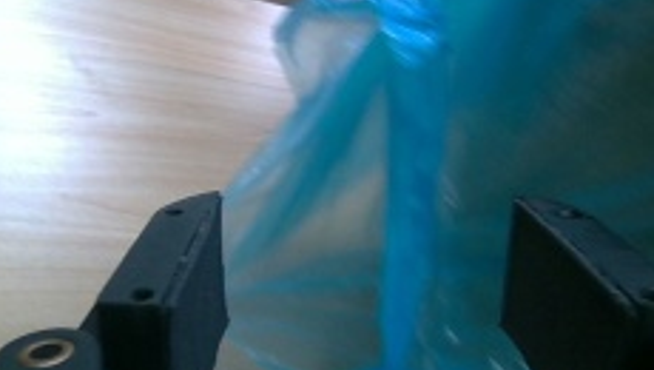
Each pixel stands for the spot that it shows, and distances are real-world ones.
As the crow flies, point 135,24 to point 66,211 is 18 cm.
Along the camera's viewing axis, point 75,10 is 36 cm out.
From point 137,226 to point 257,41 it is 23 cm.
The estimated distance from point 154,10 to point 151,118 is 13 cm.
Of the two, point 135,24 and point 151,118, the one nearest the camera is point 151,118.
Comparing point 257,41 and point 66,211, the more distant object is point 257,41.
